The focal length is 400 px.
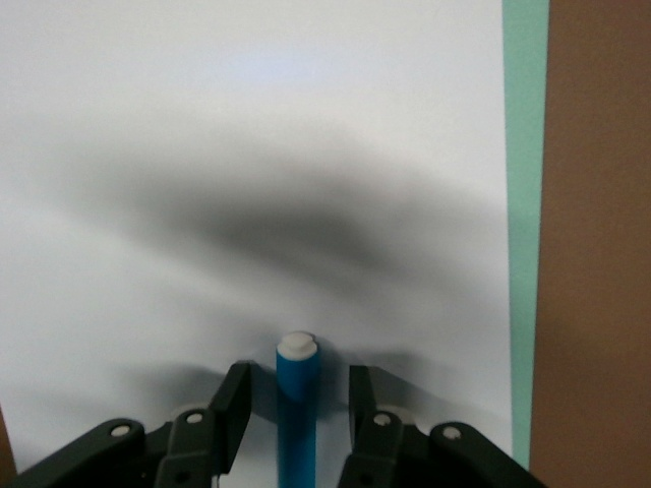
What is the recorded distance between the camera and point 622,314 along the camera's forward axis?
15.8 centimetres

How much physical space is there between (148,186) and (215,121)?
1.38 inches

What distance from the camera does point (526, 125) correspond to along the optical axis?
0.14 metres

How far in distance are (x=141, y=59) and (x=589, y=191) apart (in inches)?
6.74

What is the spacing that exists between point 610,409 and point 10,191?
0.26 metres

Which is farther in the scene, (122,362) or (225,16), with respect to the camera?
(122,362)

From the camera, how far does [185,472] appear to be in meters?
0.09

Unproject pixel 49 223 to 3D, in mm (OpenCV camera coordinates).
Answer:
(-106, -9, 149)

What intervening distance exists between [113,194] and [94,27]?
58 millimetres

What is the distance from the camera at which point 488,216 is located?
0.486 feet

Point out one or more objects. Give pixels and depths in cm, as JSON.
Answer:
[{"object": "blue marker", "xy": [297, 407], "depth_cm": 14.6}]

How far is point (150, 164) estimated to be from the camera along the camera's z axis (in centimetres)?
14.5

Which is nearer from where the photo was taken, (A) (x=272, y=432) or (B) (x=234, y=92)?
(B) (x=234, y=92)

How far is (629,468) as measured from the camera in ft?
0.56

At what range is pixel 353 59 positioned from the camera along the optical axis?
0.14 metres

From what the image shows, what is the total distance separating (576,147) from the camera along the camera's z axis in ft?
0.48

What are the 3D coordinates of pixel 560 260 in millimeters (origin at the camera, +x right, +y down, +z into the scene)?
(91, 6, 153)
